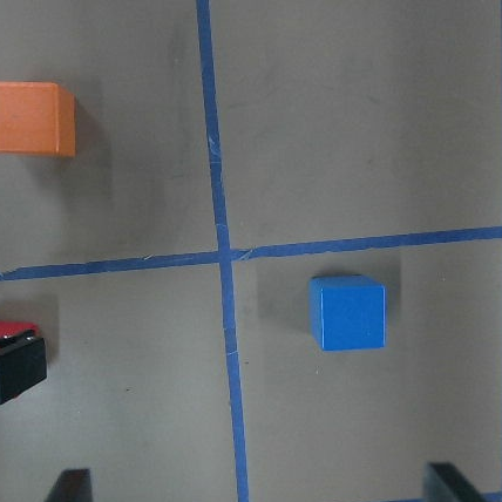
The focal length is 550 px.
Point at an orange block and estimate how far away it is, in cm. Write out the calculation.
Location: (32, 114)
Edge pixels: (32, 82), (32, 154)
Size in the image = 154 - 82 = 72 px
True size ≈ 5.0 cm
Distance from the camera = focal length * true size / size in the image = 550 * 5.0 / 72 = 38.2 cm
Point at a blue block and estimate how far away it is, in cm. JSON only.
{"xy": [347, 304], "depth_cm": 41.1}
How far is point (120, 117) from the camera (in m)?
0.439
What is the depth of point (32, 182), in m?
0.447
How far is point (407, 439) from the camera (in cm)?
48.2
